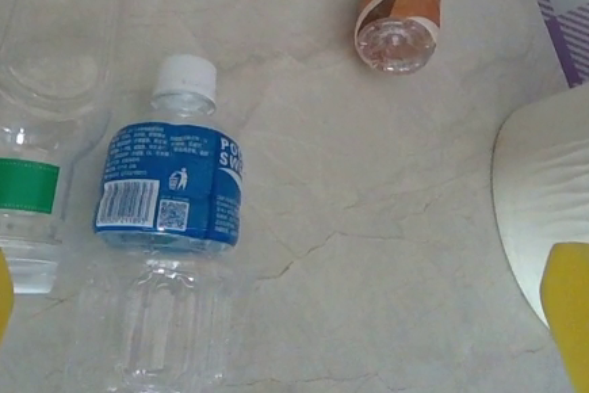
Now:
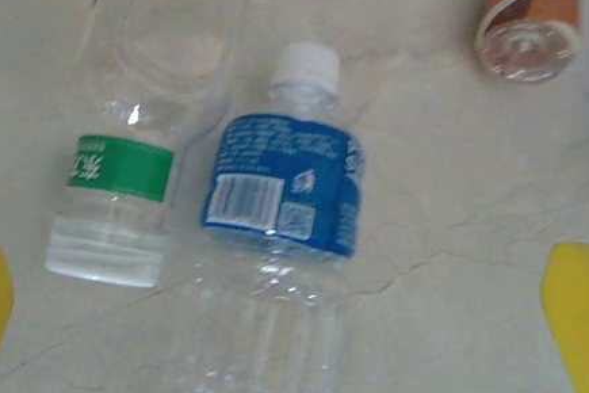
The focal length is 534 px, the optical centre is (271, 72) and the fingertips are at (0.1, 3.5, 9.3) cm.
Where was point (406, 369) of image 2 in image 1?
[308, 342]
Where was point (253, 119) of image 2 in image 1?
[132, 129]
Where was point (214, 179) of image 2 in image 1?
[102, 188]
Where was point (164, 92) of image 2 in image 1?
[44, 113]
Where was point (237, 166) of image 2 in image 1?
[119, 172]
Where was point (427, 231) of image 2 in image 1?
[320, 215]
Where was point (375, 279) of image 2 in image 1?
[275, 265]
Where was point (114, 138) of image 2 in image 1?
out of view
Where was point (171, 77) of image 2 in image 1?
[49, 99]
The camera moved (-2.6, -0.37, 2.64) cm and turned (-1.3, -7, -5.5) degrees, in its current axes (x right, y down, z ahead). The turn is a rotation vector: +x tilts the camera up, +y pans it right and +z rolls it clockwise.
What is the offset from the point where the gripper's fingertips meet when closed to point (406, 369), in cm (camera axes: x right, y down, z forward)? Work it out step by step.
In image 1: (308, 342)
Lens distortion: small
With the camera's turn undone = (308, 342) rotated by (1.3, 7, 5.5) degrees = (348, 336)
Shift in x = 348 - 406 = -58 px
Pixels from centre = 348 - 271 = 77 px
Depth = (focal length × move right - pixels from centre × move ahead) / shift = (534 × (-2.6) - 77 × 2.64) / (-58) = (-1388.4 - 203.28) / (-58) = -1591.68 / (-58) = 27.4 cm
Right of the camera ≈ 7.1 cm
Down from the camera ≈ 15.4 cm
From the fingertips = (right, down, depth) - fingertips = (7.1, 15.4, 27.4) - (0.1, 3.5, 9.3) = (7.0, 11.9, 18.1) cm
Between the fingers? no
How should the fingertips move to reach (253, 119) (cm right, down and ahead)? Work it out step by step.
In image 1: (132, 129)
Lens distortion: small
With the camera's turn undone = (132, 129) rotated by (1.3, 7, 5.5) degrees = (196, 105)
Shift in x = 196 - 253 = -57 px
Pixels from centre = 196 - 271 = -75 px
Depth = (focal length × move right - pixels from centre × move ahead) / shift = (534 × (-2.6) - (-75) × 2.64) / (-57) = (-1388.4 - (-198)) / (-57) = -1190.4 / (-57) = 20.9 cm
Right of the camera = (x - centre x) × depth / focal length = (253 - 271) × 20.9 / 534 = -0.7 cm
Down from the camera = (y - centre y) × depth / focal length = (119 - 72) × 20.9 / 534 = 1.8 cm
From the fingertips = (right, down, depth) - fingertips = (-0.7, 1.8, 20.9) - (0.1, 3.5, 9.3) = (-0.8, -1.7, 11.6) cm
Between the fingers? no
